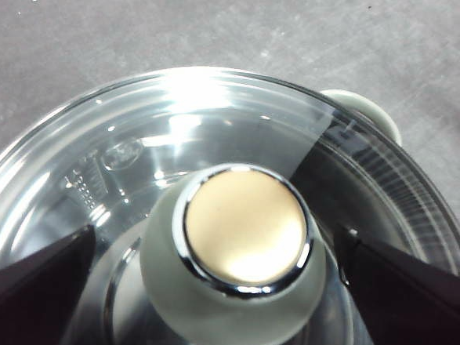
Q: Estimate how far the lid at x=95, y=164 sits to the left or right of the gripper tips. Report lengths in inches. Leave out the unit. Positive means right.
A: -2.7
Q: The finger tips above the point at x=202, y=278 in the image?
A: yes
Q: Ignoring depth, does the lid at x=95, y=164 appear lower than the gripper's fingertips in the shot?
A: no
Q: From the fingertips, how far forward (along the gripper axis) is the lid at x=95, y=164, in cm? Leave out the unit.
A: 7.6
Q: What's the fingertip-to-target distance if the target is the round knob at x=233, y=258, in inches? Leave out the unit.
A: 0.9
